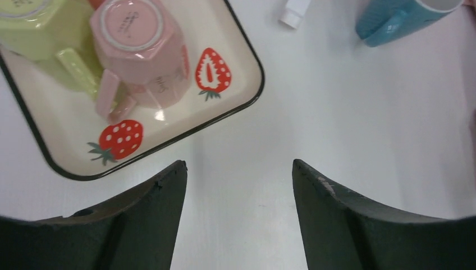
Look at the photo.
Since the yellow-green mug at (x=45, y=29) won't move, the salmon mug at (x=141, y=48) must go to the left in the image to meet it.
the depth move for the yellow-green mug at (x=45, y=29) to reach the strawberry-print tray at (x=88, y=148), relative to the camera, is farther
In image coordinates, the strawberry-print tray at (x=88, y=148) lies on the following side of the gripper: left.
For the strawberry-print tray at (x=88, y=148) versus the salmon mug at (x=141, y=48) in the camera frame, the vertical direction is down.
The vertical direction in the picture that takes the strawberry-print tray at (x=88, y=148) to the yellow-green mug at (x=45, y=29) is up.
